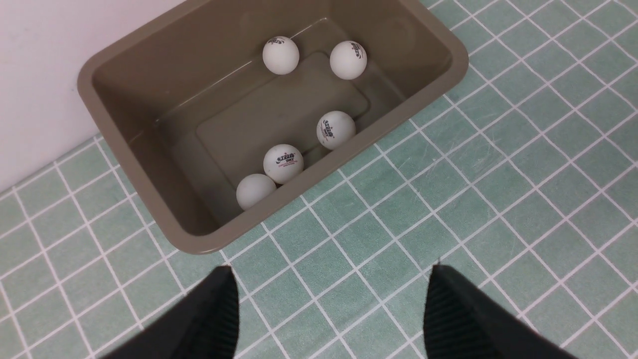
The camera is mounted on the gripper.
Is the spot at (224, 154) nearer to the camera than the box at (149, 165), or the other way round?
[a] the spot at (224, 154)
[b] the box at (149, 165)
[b]
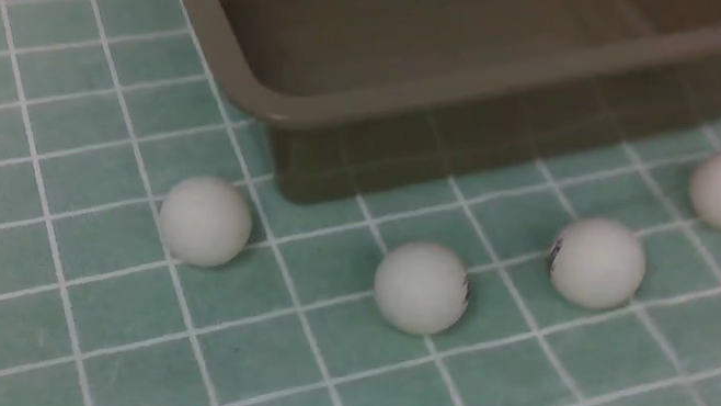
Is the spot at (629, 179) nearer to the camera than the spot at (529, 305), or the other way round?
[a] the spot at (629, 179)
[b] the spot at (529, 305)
[b]
